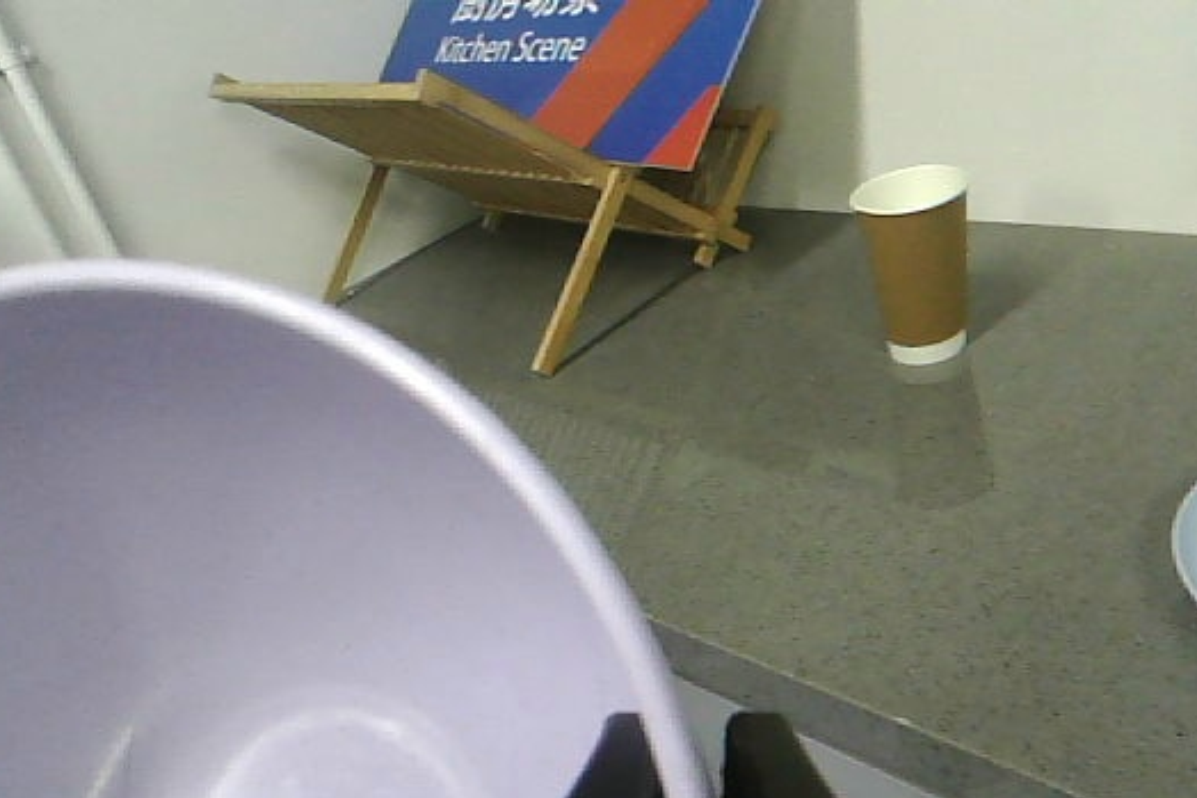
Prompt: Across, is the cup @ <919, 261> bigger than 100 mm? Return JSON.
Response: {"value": false}

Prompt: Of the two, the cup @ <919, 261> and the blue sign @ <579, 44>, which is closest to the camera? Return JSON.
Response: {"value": "cup"}

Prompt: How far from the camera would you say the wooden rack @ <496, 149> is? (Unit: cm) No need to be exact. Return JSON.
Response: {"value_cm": 103}

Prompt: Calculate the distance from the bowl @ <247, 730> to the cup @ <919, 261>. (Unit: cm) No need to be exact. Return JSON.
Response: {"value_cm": 74}

